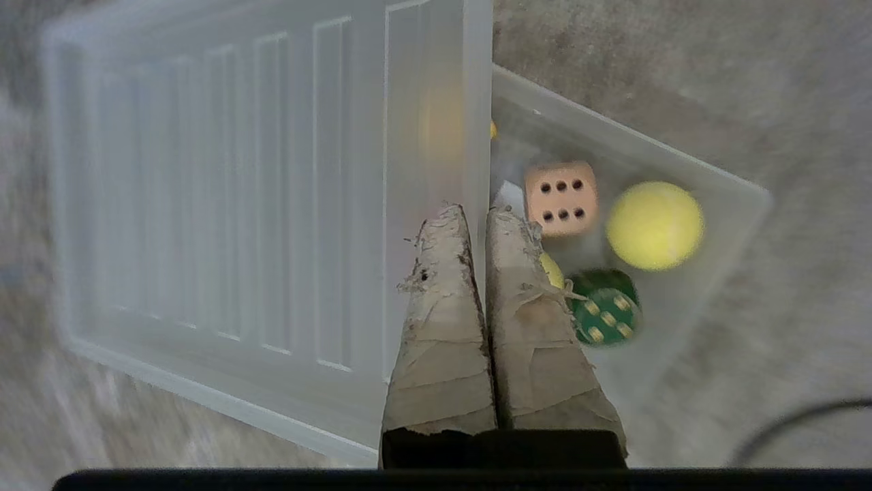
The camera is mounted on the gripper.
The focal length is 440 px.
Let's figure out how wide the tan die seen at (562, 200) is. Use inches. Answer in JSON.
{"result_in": 2.0}
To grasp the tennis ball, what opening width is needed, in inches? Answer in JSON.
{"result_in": 2.7}
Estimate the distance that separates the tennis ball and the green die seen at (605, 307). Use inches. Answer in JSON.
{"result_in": 2.8}
